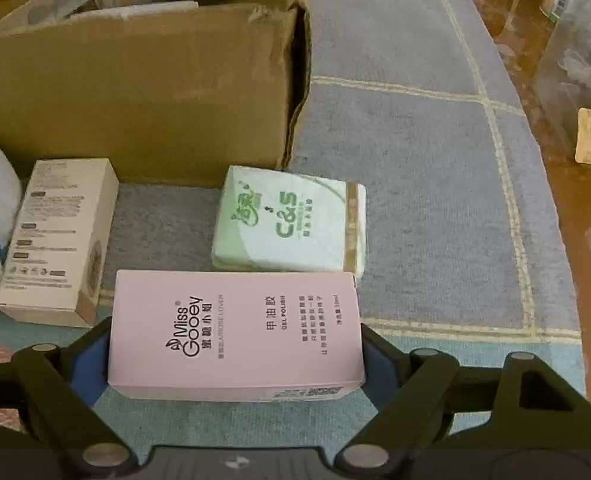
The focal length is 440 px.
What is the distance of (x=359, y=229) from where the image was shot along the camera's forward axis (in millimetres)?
187

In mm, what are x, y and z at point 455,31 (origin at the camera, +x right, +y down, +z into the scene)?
(131, -162, 305)

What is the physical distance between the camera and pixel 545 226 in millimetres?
218

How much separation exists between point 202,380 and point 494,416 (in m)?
0.072

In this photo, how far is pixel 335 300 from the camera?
12.4 cm

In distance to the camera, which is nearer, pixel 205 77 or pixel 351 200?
pixel 205 77

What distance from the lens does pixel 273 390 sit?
113 mm

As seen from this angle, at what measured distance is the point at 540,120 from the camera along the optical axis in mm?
265

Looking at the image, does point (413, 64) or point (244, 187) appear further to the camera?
point (413, 64)

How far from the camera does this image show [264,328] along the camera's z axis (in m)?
0.117

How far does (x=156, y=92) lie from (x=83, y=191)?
61mm

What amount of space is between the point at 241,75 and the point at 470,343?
147 millimetres

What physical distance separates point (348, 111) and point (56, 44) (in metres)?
0.166

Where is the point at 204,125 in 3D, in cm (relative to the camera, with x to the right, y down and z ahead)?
(-3.6, -4.6, 17.0)

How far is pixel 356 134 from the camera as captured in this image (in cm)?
23.8

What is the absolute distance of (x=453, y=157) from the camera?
23.5 cm

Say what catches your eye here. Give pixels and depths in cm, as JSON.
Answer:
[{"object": "green tissue pack", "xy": [291, 223], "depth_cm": 18.2}, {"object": "pink Miss Gooey box", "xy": [234, 332], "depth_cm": 11.5}, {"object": "beige carton", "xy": [60, 240], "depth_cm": 16.7}]
